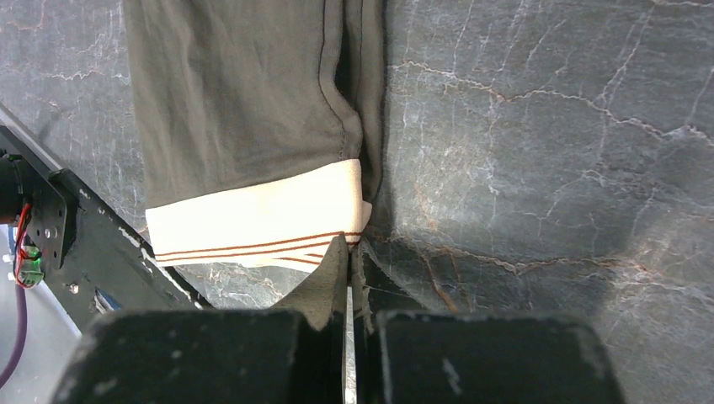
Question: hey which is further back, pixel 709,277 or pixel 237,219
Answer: Pixel 237,219, by depth.

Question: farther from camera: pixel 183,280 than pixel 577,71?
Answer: yes

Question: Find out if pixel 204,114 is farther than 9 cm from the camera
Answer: yes

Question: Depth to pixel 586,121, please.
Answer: Somewhere near 10.9 cm.

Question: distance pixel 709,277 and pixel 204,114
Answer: 20.7 cm or so.

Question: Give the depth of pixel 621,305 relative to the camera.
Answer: Roughly 10.7 cm from the viewpoint.

